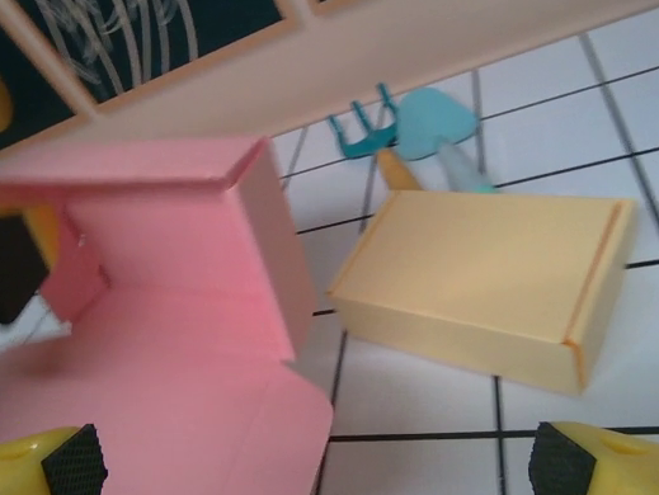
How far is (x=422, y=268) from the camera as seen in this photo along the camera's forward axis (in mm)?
305

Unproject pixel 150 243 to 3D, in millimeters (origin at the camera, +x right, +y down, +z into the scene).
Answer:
(-100, -2, 276)

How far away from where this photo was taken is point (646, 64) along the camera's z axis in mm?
419

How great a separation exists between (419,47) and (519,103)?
0.507 feet

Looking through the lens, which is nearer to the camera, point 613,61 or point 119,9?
point 613,61

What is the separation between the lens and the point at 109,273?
30.6cm

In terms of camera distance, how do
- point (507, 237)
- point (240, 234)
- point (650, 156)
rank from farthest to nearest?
point (650, 156)
point (507, 237)
point (240, 234)

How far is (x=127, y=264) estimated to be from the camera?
0.295 m

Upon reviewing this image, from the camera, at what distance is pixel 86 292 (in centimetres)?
29.9

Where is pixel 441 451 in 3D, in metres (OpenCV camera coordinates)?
(0.059, 0.108, 0.265)

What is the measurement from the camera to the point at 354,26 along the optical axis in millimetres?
558

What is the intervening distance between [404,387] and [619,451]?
232 mm

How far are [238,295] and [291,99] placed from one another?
407 mm

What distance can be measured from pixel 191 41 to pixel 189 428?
0.518 m

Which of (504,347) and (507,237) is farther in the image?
(507,237)

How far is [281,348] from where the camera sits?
9.32 inches

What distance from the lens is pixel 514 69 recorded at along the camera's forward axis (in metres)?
0.500

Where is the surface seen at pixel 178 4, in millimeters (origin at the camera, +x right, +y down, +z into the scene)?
(-174, -279, 575)

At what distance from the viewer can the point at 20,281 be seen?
23.8cm

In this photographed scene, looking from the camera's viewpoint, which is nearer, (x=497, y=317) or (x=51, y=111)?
(x=497, y=317)

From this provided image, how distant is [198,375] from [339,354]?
0.123m

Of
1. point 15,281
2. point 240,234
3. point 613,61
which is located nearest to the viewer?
point 240,234

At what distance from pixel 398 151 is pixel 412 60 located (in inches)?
6.15
